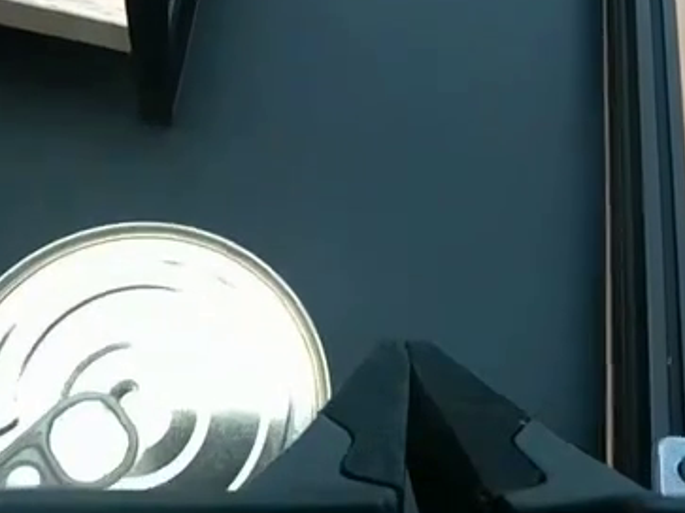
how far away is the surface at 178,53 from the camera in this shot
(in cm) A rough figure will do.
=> Roughly 19 cm.
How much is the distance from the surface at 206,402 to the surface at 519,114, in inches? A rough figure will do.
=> Roughly 6 in.
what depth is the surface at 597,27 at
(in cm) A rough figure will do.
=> Roughly 26 cm.
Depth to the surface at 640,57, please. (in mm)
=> Roughly 236 mm.
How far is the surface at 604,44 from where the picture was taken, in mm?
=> Roughly 257 mm.
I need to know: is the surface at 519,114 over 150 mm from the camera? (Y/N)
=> Y.
